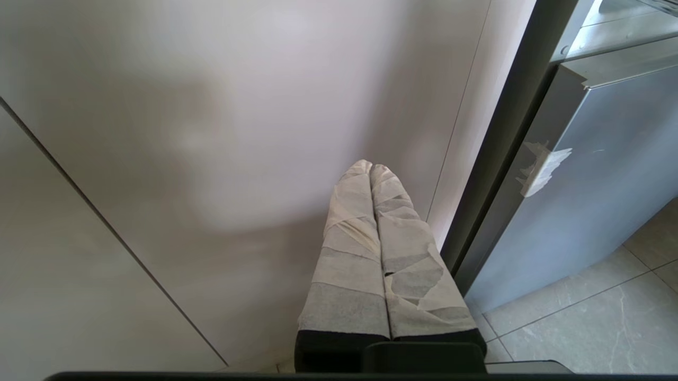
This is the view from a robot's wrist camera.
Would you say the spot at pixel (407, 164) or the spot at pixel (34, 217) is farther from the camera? spot at pixel (407, 164)
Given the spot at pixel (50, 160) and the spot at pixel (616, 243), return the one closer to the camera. spot at pixel (50, 160)
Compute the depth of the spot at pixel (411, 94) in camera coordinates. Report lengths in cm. 42.3
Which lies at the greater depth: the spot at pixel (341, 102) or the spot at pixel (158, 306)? spot at pixel (158, 306)
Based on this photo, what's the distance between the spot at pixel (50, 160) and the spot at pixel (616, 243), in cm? 132.9
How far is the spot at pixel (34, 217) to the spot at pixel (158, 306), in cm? 25.1
